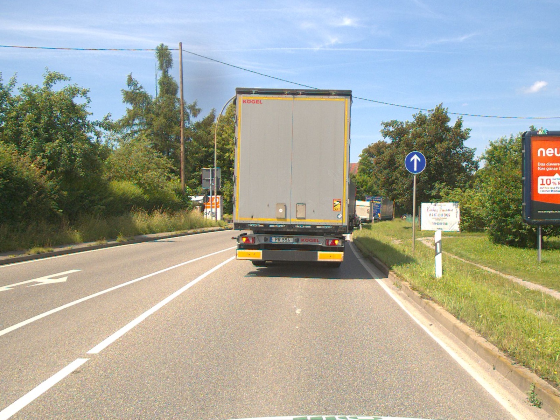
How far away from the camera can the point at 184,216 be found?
35895mm

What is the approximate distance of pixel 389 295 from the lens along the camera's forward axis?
10067 millimetres

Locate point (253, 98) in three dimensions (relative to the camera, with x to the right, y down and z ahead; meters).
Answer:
(-0.58, -2.33, 12.47)

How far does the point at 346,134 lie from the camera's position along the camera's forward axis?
11.9 metres

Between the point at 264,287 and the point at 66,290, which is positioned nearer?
the point at 66,290

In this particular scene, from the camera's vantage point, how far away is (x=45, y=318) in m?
7.88

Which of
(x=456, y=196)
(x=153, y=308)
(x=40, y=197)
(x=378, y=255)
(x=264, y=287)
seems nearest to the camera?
(x=153, y=308)

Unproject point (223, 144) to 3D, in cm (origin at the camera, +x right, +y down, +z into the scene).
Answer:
(-664, -739, 6710)

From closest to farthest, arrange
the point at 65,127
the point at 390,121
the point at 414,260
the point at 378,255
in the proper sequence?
the point at 414,260
the point at 378,255
the point at 65,127
the point at 390,121

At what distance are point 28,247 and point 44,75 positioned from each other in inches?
337

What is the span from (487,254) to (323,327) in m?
15.0

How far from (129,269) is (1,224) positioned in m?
6.37

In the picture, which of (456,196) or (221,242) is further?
(456,196)

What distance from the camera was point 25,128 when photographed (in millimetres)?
21571

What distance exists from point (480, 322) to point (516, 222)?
1816 cm

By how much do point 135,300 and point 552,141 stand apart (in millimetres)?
14207

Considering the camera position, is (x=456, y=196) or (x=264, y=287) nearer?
(x=264, y=287)

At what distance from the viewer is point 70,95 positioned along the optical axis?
2255 cm

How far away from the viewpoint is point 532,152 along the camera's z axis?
17.5 m

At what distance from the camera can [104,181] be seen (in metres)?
25.2

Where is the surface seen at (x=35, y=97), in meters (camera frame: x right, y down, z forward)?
(-9.80, -4.33, 23.20)

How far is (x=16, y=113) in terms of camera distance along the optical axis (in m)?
21.9

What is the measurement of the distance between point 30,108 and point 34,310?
15.8m
